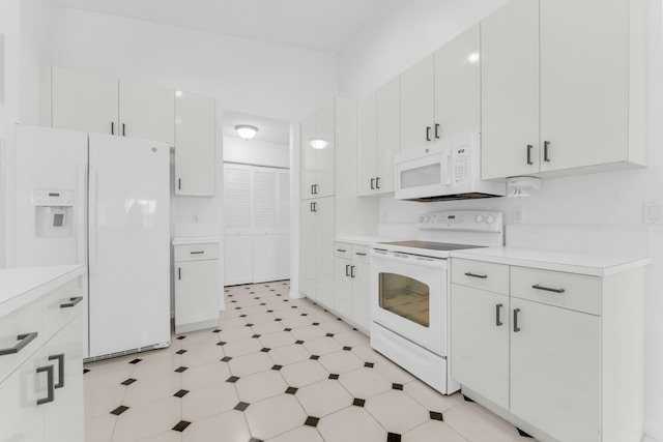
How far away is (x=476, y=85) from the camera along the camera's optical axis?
1991mm

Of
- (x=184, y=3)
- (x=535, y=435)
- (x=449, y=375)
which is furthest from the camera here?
(x=184, y=3)

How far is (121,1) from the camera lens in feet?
10.2

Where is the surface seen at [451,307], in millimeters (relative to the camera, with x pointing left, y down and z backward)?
(-769, 559, -1876)

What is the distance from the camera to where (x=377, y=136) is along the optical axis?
2.98 m

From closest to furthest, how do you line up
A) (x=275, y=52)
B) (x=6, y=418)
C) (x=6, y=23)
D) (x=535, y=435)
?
1. (x=6, y=418)
2. (x=535, y=435)
3. (x=6, y=23)
4. (x=275, y=52)

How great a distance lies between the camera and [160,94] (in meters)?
3.04

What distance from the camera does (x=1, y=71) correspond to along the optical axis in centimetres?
223

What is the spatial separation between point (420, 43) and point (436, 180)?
1.62 m

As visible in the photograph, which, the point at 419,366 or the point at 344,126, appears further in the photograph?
the point at 344,126

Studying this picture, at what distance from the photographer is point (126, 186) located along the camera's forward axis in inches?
94.2

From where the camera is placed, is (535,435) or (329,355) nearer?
(535,435)

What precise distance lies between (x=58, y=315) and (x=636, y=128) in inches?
101

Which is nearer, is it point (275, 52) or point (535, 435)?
point (535, 435)

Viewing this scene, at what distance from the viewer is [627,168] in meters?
1.54

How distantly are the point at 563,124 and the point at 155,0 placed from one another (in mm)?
3941

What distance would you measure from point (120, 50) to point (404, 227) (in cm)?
372

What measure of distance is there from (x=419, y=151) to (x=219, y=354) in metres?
2.41

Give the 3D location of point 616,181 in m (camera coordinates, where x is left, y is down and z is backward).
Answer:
(-1.58, -0.22, -1.62)

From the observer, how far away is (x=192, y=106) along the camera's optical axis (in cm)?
320

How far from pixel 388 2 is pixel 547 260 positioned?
3.31 metres

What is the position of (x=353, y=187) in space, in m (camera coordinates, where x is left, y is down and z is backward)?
(-0.26, -0.38, -3.35)

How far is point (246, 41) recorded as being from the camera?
3.86 m
